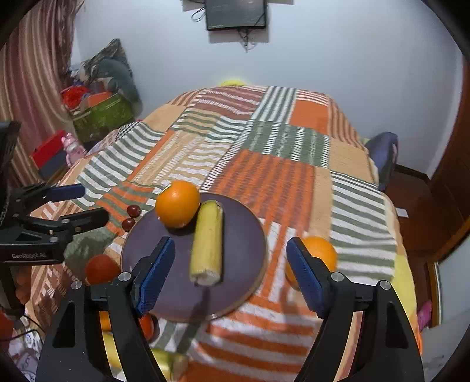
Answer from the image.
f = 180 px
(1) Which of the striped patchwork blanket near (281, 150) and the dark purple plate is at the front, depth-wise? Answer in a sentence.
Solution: The dark purple plate is closer to the camera.
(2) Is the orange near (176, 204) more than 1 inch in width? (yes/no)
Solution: Yes.
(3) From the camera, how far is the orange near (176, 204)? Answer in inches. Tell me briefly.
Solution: 8.6 inches.
